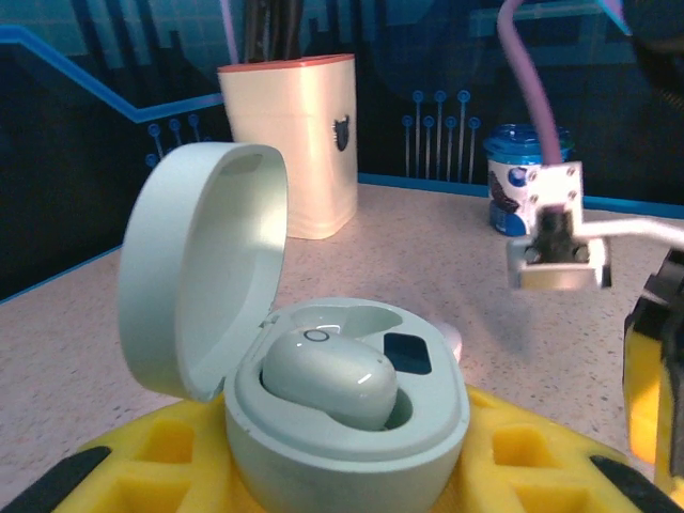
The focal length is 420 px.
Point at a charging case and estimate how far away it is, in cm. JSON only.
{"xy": [203, 251], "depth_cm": 7.6}
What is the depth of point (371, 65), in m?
0.680
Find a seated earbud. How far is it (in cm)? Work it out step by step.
Position in the image: (319, 369)
Opposite edges: (269, 348), (394, 400)
Apparent span = √((394 - 269)² + (400 - 348)²) = 135 px
Actual span ≈ 2.1 cm
Depth = focal length · actual span / apparent span = 420 · 2.1 / 135 = 6.5 cm
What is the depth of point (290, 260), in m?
0.475
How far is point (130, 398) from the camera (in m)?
0.303
